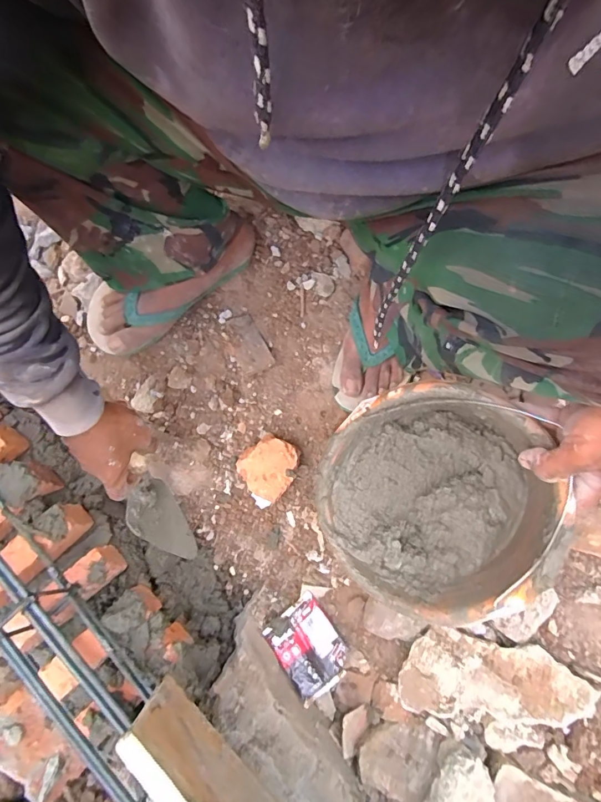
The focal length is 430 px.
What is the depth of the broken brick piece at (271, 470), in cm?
62.6
